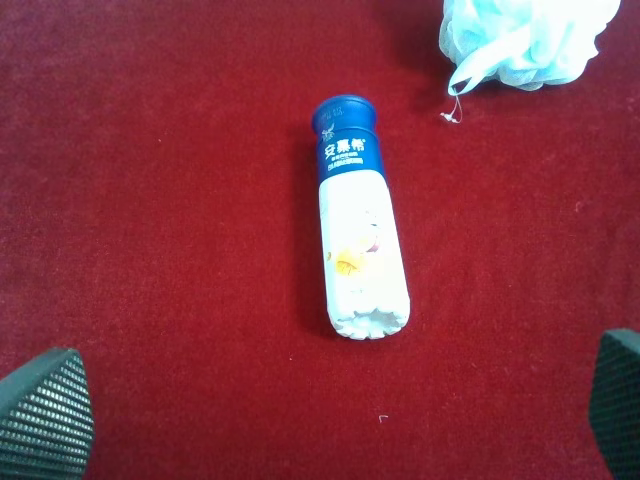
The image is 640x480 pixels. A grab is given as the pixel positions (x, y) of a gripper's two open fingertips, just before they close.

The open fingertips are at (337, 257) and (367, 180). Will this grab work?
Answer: No

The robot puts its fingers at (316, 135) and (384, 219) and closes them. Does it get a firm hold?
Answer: No

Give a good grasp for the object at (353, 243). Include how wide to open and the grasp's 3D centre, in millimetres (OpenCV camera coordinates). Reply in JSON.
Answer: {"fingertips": [[303, 219], [402, 214]], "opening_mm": 68, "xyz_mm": [20, -17, 416]}

